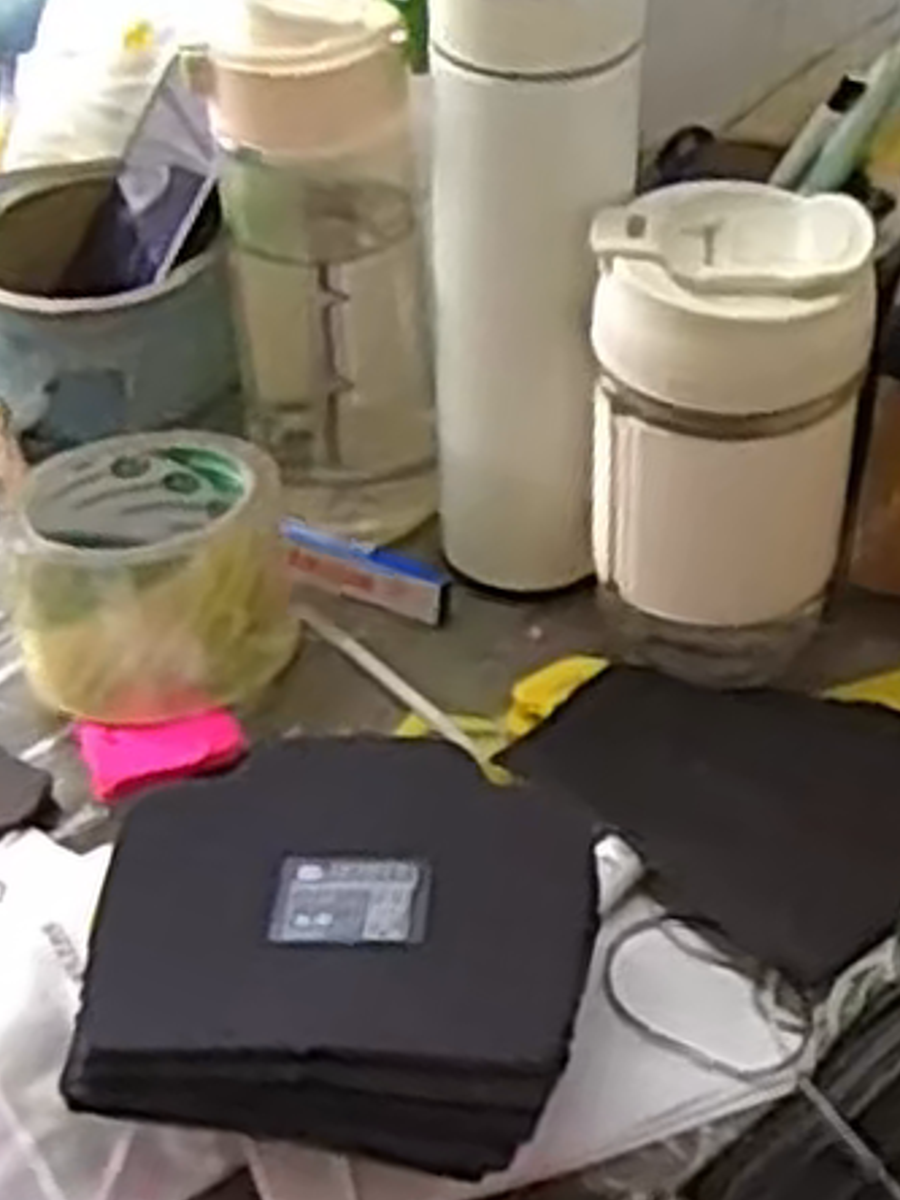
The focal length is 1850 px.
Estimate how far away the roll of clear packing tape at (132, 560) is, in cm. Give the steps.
Edges: (2, 578), (293, 578)
Physical span: about 10.0 cm
Span in the image = 293 - 2 = 291 px
Distance from the camera = focal length * physical span / span in the image = 1850 * 10.0 / 291 = 63.6 cm
